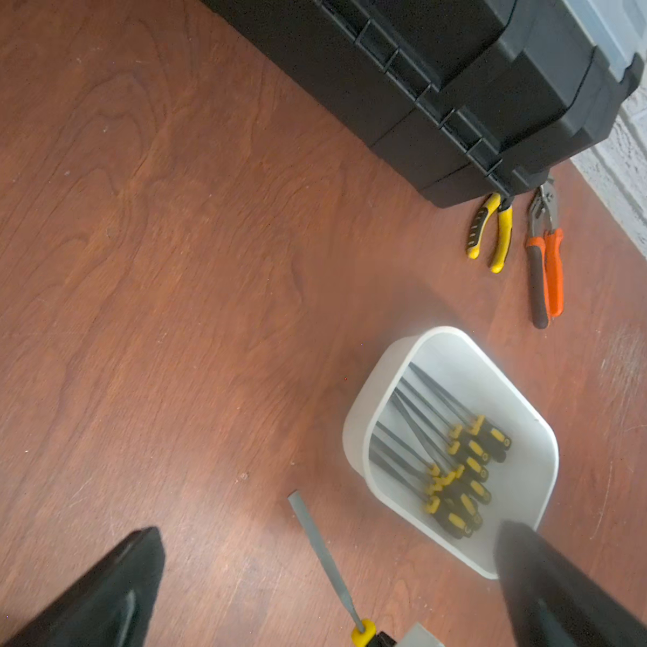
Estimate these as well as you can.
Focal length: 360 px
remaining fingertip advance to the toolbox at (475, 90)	247 mm
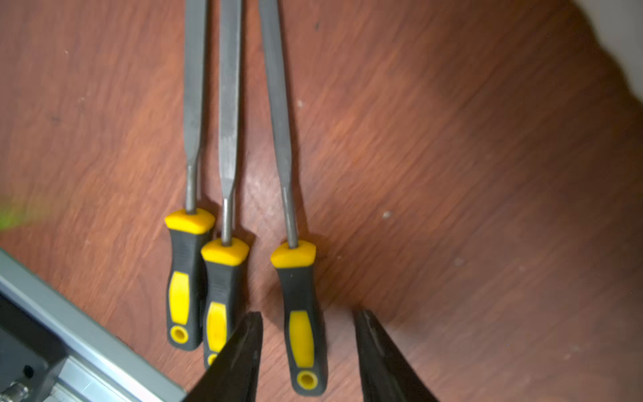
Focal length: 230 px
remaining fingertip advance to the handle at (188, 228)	10 mm
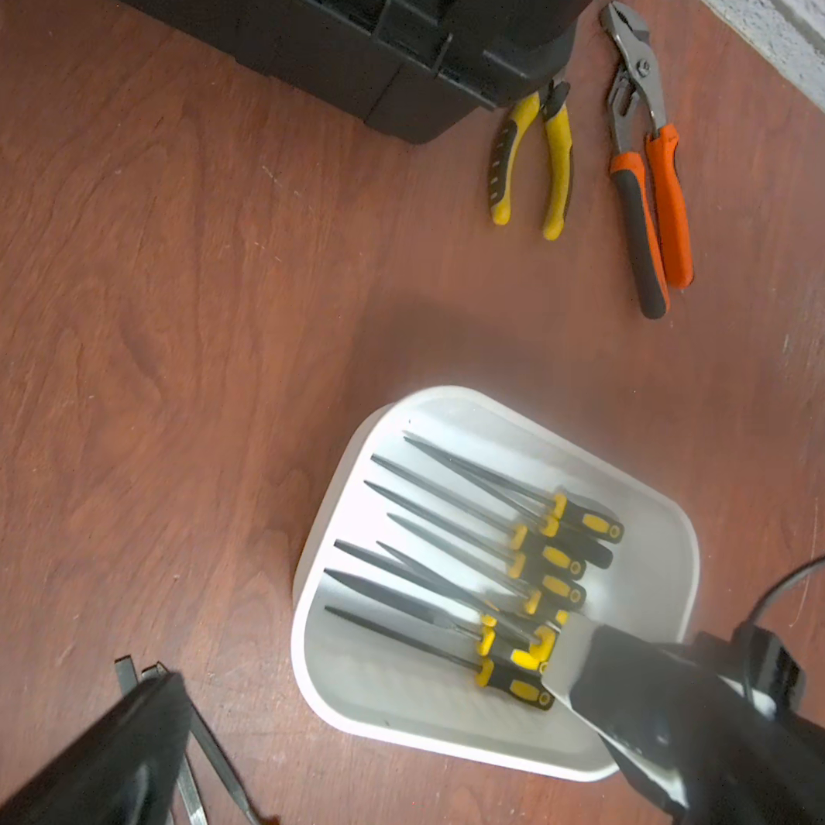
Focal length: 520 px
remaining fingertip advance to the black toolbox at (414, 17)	171 mm
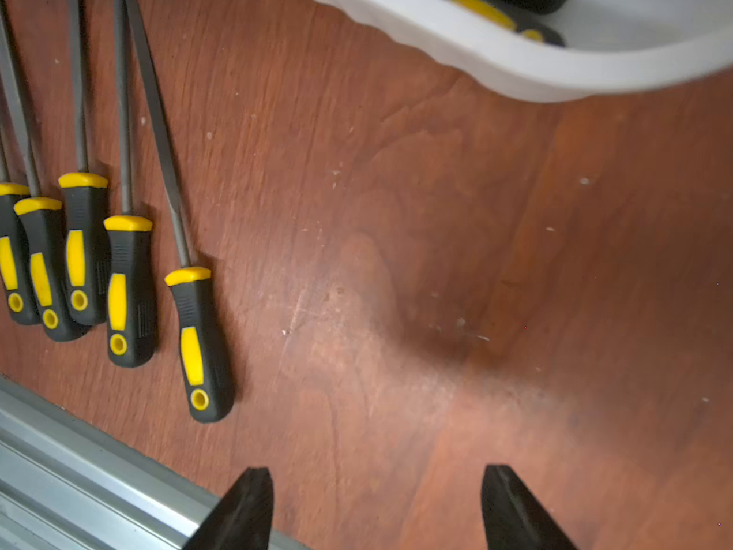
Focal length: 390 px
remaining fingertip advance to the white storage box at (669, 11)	76 mm
